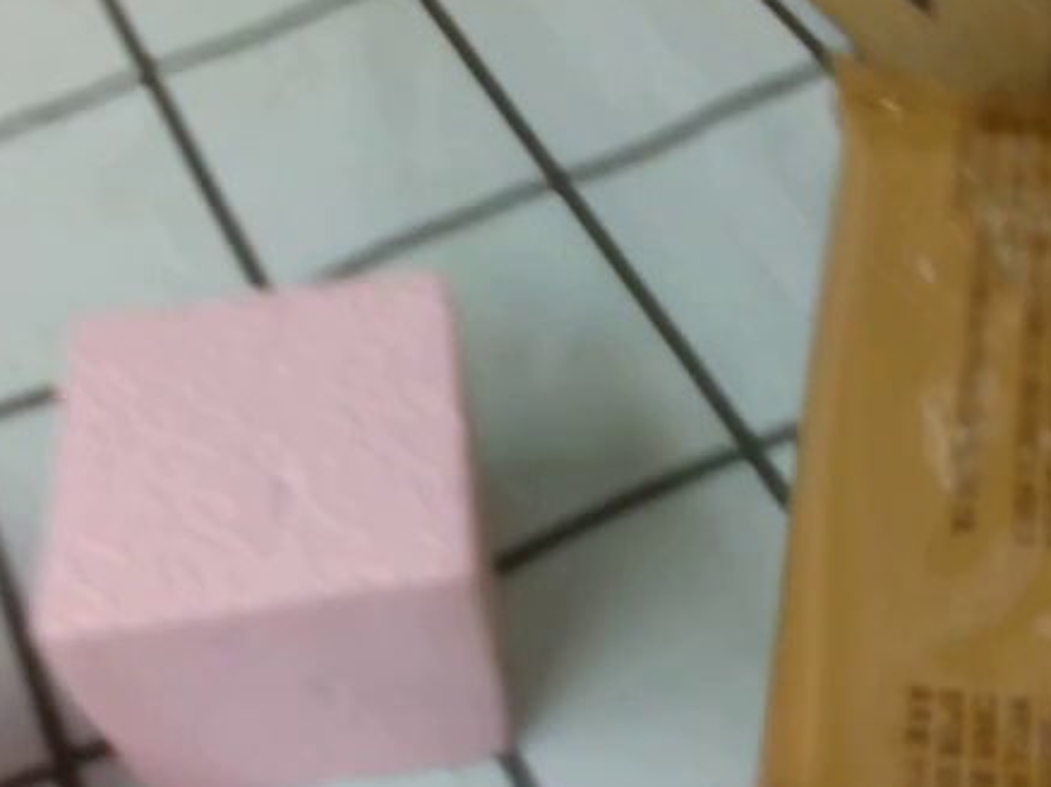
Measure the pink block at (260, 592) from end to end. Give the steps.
Real size ≈ 4.7 cm
Edges: (222, 304), (286, 784)
Size in the image = √((286 − 222)² + (784 − 304)²) = 484 px
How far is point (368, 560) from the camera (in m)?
0.12
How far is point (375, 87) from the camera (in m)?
0.20
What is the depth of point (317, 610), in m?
0.12
